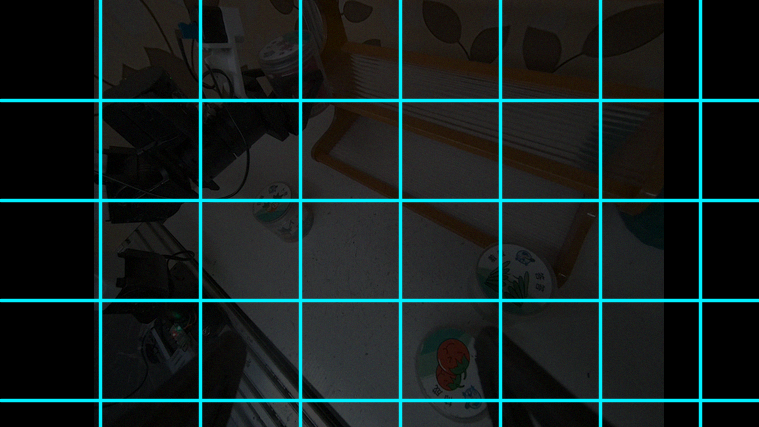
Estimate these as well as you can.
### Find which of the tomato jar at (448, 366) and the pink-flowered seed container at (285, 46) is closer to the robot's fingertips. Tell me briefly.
Closest is the tomato jar.

